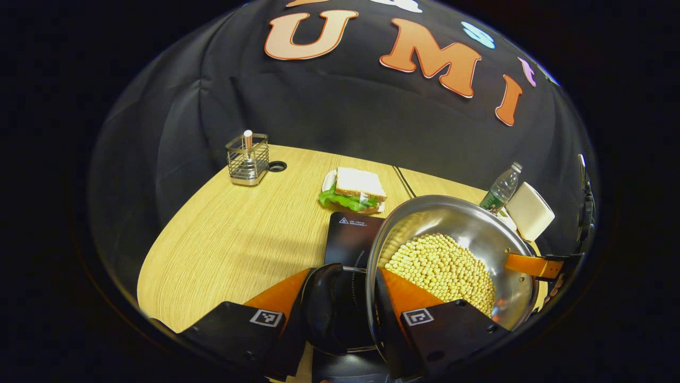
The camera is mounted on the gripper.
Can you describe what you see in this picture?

A gripper with orange fingers is at the black handle of a metal pan full of yellowish beans, on a light wooden table with a sandwich, a wire basket and a bottle, in front of a dark curtain with colourful letters.

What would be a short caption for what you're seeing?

Gripper at a pan of yellowish beans

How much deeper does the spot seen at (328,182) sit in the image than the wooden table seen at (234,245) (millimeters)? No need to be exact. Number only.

183

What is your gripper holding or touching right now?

The pan's black handle

